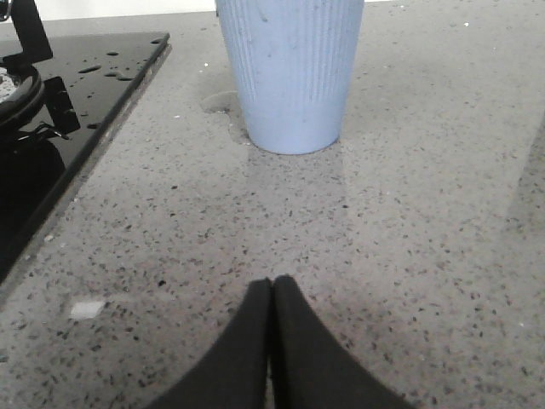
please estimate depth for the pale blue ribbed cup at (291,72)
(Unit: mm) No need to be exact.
201 millimetres.

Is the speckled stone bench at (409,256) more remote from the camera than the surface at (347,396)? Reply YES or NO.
YES.

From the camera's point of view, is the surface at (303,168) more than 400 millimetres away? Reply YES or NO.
NO.

